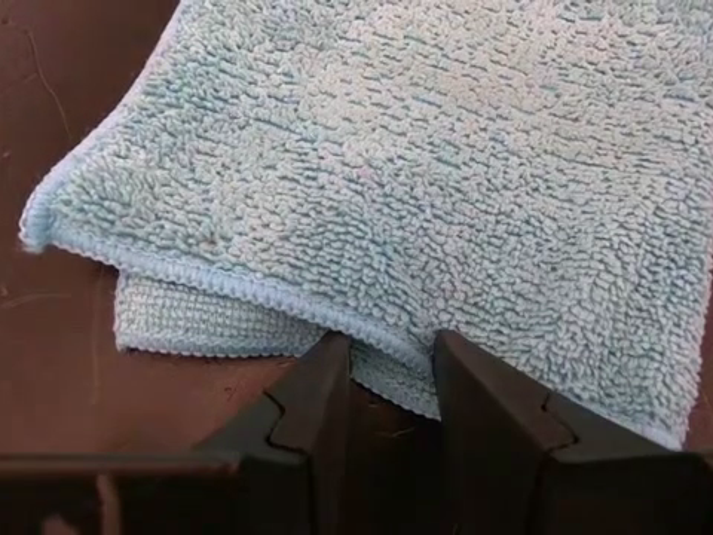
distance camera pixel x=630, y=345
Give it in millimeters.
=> 107mm
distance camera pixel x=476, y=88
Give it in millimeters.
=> 119mm
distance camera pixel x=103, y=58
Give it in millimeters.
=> 120mm
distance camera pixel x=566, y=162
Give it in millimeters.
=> 117mm
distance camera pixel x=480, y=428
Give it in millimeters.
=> 78mm
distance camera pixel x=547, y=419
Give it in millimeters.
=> 66mm
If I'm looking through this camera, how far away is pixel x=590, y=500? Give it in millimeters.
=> 49mm
